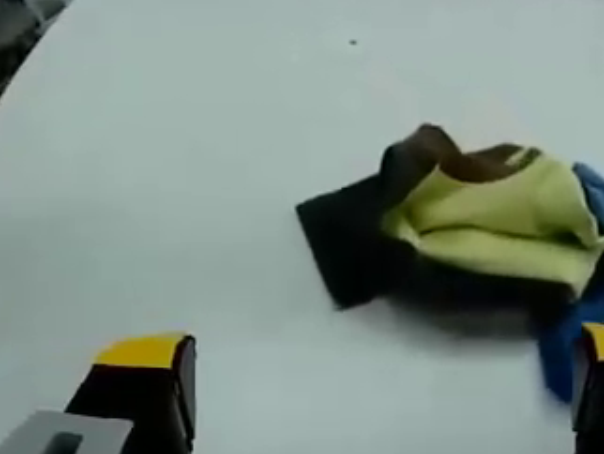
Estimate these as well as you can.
(1) The spot at (297, 179): less than 20 centimeters from camera?
Solution: No
(2) is the camera less than 60 centimeters away from the spot at (197, 278)
Solution: Yes
(3) How far does the spot at (531, 372) lie from the point of view of this shot?
Solution: 20.3 centimeters
(4) What is the distance between the spot at (85, 154) and the spot at (297, 179), measured point to point?
Solution: 20.1 centimeters
(5) How far into the scene is the spot at (85, 151), counting from the camera?
Solution: 32.7 centimeters
(6) depth from camera for the spot at (74, 145)
Solution: 33.3 centimeters
(7) How far back from the lens is the spot at (85, 154)?
Solution: 32.5 centimeters
(8) How far apart, point to point, are the spot at (74, 145) and the spot at (85, 151)?
Solution: 2.0 centimeters
